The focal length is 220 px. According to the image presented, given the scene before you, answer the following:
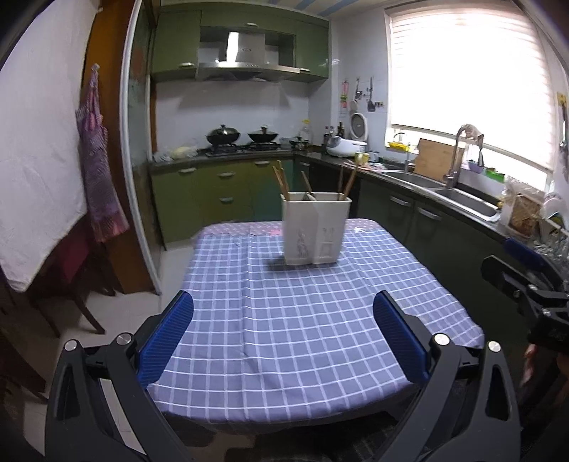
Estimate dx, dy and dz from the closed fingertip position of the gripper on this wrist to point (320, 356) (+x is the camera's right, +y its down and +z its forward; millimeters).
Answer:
(58, 153, 161)

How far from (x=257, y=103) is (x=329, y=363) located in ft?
7.979

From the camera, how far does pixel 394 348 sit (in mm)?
78

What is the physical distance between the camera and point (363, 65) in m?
1.486

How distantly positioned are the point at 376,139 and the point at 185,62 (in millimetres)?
1801

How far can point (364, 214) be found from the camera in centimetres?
126.4

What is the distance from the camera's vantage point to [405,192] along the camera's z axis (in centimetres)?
94.3

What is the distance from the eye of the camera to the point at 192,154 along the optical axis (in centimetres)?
178.7

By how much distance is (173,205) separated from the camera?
168.7 cm

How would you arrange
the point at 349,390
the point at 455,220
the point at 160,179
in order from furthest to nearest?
the point at 160,179, the point at 455,220, the point at 349,390

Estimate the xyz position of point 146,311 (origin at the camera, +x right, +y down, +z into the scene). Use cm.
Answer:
(-90.3, 51.8, 118.1)

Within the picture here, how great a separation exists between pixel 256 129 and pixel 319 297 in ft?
7.266

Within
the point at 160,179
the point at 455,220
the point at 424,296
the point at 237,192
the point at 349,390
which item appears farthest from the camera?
the point at 237,192

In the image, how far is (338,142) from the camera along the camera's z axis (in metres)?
1.648

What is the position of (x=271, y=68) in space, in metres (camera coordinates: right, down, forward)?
(-0.102, -1.483, 1.562)

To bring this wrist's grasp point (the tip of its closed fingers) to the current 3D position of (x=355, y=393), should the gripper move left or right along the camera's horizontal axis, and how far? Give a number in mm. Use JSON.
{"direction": "right", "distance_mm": 101}

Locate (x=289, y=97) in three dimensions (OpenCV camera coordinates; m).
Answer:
(0.082, -1.563, 2.172)

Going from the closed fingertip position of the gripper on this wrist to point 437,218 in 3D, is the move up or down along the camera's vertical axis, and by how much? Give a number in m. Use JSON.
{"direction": "up", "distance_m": 0.098}

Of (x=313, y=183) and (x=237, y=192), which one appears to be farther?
(x=237, y=192)

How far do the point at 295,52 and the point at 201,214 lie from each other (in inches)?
72.26

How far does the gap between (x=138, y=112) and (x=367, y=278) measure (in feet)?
5.659

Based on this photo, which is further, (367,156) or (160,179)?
(160,179)

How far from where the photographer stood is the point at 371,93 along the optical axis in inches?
60.67

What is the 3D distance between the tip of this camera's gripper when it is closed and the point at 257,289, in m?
0.315

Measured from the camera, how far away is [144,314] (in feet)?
3.792

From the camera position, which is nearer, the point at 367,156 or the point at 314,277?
the point at 314,277

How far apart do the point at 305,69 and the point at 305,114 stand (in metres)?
0.659
